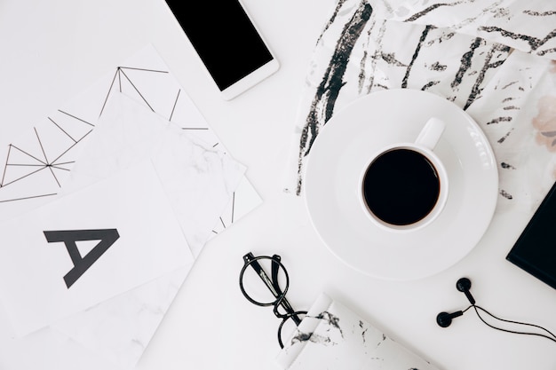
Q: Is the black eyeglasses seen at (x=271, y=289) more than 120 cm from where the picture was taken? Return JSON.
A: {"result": false}
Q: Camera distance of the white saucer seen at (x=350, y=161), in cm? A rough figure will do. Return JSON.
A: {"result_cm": 45}
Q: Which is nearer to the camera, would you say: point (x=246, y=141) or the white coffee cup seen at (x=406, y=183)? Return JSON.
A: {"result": "white coffee cup seen at (x=406, y=183)"}
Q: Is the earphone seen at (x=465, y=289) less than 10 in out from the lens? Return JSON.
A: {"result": false}
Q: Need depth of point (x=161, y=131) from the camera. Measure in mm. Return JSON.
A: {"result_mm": 513}
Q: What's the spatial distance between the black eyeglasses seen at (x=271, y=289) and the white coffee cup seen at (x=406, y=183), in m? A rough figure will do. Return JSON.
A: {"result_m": 0.17}
